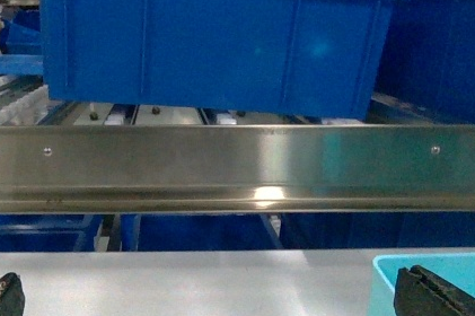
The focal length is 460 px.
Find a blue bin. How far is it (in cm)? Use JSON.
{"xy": [163, 45], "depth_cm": 58.1}
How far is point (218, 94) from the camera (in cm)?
61.1
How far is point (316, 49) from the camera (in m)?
0.586
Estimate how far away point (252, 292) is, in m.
0.511
